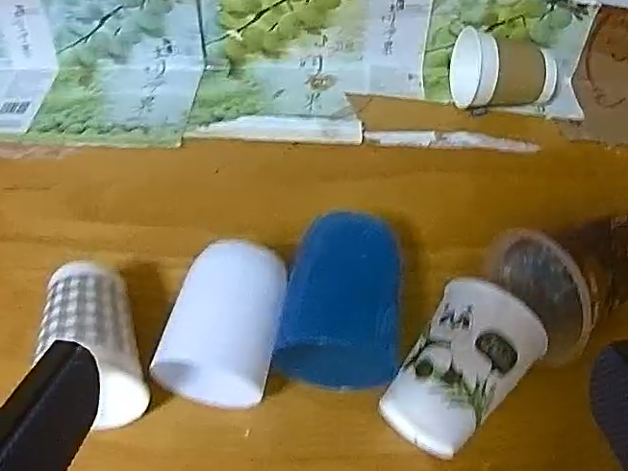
1. Depth relative to the camera, the blue cup at pixel (339,299) vs the brown paper cup at pixel (501,69): closer or farther?
closer
2. In image coordinates, is the plain white cup at pixel (221,324) located right or left of the blue cup at pixel (339,299)?
left
3. Answer farther or closer: relative to the camera, which way must the brown paper cup at pixel (501,69) move to reach the brown lidded cup at pixel (584,281)?
closer
4. To bring the brown paper cup at pixel (501,69) to the blue cup at pixel (339,299), is the motion to the right or to the left in the image?
left
5. Given the plain white cup at pixel (221,324), is the brown lidded cup at pixel (584,281) left or right of it in the image?
right
6. Given the brown paper cup at pixel (501,69), is the blue cup at pixel (339,299) down or up from it in the picture?
down
7. Can you confirm whether the plain white cup at pixel (221,324) is narrower than 0.026 metres? True or false?
False.
